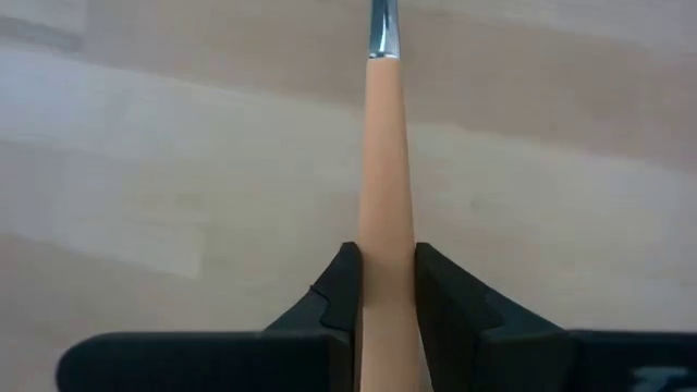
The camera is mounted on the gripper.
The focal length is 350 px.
Q1. Depth reading at the fork located at x=383, y=163 in millimeters? A rough figure will do.
A1. The distance between the lens and the fork located at x=383, y=163 is 103 mm.

Q2. What's the as-the-crow-flies distance from point x=312, y=282 to the fork located at x=383, y=163 in millimeters? A rough figure will do.
A2. From point x=312, y=282 to the fork located at x=383, y=163 it is 77 mm.

Q3. Point x=597, y=178 is how far from the camera in millimeters? A rough figure will do.
A3. From where the picture was taken, point x=597, y=178 is about 141 mm away.

Q4. Next: point x=32, y=151 or point x=529, y=180, which is closer to the camera?
A4. Of point x=32, y=151 and point x=529, y=180, the camera is closer to point x=529, y=180.

Q5. What is the distance between the camera and point x=339, y=131 in millimeters? A rough figure will do.
A5. The depth at point x=339, y=131 is 152 mm.

Q6. I want to know how far point x=649, y=57 is from the camera. Answer in millimeters. A rough figure will do.
A6. The estimated depth of point x=649, y=57 from the camera is 136 mm.

